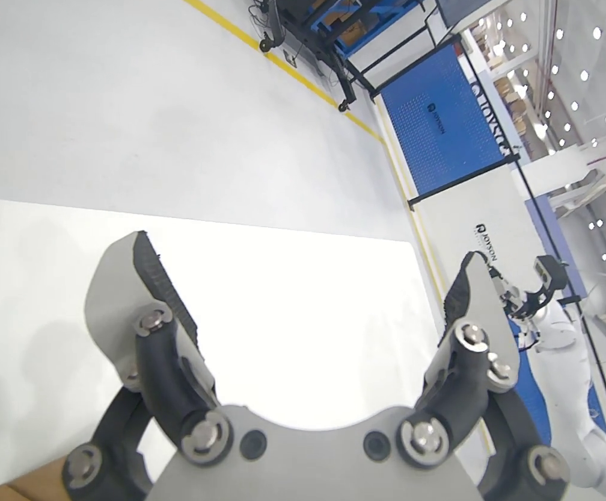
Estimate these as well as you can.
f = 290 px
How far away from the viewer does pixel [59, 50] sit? 854 millimetres
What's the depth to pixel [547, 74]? 3812 millimetres
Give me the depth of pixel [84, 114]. 862 millimetres
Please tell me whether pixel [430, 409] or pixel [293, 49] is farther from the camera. pixel [293, 49]
